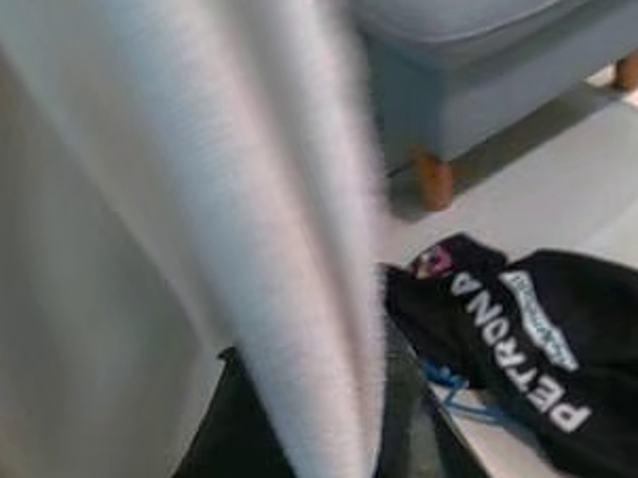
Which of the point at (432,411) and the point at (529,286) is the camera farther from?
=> the point at (529,286)
